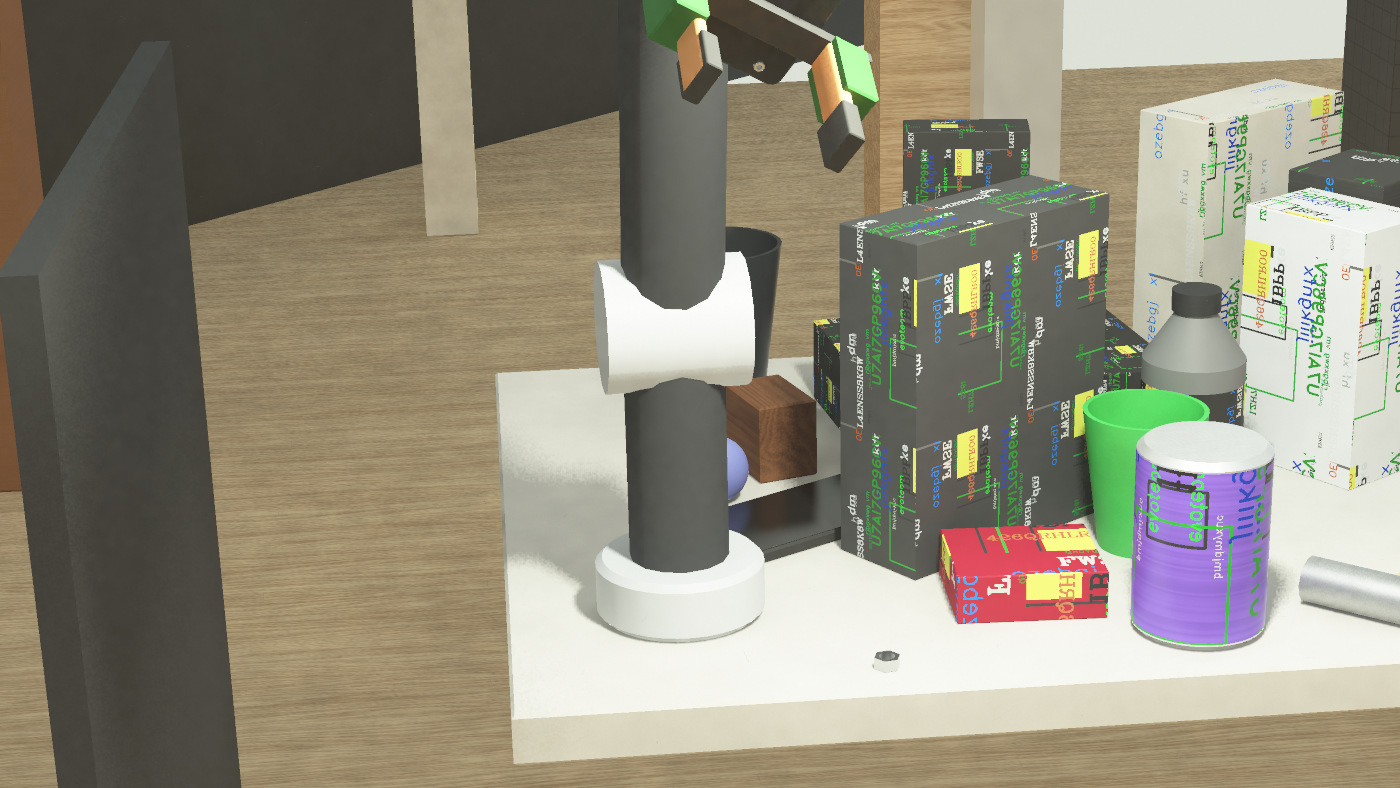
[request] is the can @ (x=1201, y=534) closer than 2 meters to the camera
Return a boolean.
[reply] true
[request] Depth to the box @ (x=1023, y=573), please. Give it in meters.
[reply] about 1.39 meters
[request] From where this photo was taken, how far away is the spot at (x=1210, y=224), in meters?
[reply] about 1.71 meters
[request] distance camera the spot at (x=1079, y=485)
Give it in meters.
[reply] about 1.53 meters
